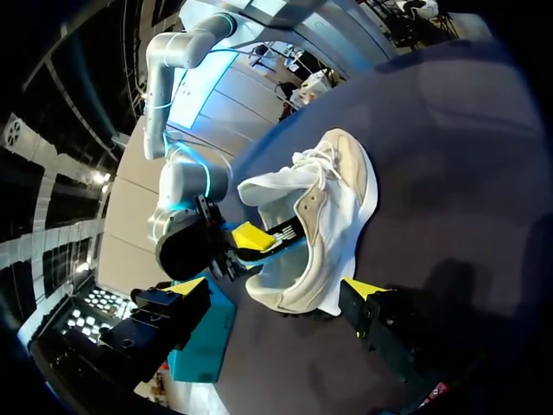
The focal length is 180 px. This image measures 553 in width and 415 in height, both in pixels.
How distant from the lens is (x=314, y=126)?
43.0 centimetres

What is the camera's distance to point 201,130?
6.612 feet

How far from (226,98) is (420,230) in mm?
2668

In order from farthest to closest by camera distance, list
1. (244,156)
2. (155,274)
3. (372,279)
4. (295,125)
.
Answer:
(155,274) > (244,156) > (295,125) > (372,279)

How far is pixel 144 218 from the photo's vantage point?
6.154 ft

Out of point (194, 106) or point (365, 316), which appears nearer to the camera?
point (365, 316)

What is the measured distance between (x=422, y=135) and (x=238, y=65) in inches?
122.56

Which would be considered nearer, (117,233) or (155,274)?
(117,233)

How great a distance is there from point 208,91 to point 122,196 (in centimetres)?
161.3

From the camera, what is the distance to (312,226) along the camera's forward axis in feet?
0.59

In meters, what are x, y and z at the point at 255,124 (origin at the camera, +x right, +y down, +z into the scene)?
(-0.279, -1.251, 2.410)

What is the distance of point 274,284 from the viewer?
20.1 cm

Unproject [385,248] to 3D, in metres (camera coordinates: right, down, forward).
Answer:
(0.137, 0.045, 0.192)

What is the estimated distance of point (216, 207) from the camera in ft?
0.80

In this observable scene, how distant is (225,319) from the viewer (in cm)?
40.1

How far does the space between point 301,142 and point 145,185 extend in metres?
2.13

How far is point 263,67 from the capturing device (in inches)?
89.01

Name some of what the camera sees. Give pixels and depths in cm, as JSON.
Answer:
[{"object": "insole", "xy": [285, 233], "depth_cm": 19.1}, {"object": "shoe", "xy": [325, 224], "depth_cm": 18.5}]
